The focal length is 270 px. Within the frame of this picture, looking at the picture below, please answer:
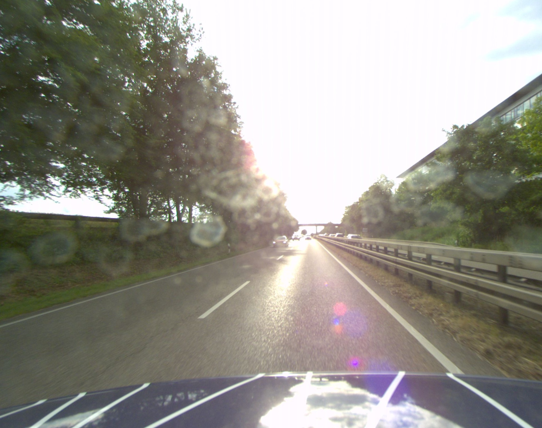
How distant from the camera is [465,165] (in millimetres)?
22014

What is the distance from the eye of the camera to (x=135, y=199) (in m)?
18.2

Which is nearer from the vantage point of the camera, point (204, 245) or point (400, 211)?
point (204, 245)

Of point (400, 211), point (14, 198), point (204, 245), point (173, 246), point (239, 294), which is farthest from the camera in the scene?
point (400, 211)

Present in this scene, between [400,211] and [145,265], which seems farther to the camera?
[400,211]

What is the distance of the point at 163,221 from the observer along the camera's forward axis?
69.9 ft

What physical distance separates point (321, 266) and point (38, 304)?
10.1 meters

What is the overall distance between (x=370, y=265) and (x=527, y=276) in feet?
32.4

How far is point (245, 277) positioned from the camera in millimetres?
10853

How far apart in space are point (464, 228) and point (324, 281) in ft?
96.7

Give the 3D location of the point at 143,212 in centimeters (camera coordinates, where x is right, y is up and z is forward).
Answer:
(-780, 1, 1865)

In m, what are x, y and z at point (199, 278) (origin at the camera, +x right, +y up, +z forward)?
(-2.74, -2.63, 11.29)

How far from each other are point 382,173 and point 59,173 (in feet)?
183

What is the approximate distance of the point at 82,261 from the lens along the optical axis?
14.1 m

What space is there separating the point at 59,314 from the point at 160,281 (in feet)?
14.5

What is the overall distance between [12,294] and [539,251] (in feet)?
88.0

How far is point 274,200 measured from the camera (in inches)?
2002

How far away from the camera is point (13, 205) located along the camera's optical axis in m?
11.7

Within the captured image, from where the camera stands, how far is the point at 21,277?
11044mm

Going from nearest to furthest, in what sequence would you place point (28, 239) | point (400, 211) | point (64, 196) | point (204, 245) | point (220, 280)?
1. point (220, 280)
2. point (28, 239)
3. point (64, 196)
4. point (204, 245)
5. point (400, 211)

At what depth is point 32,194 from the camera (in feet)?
41.5

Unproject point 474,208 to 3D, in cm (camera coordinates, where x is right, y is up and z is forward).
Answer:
(1910, 61, 2304)

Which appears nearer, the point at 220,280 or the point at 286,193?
the point at 220,280
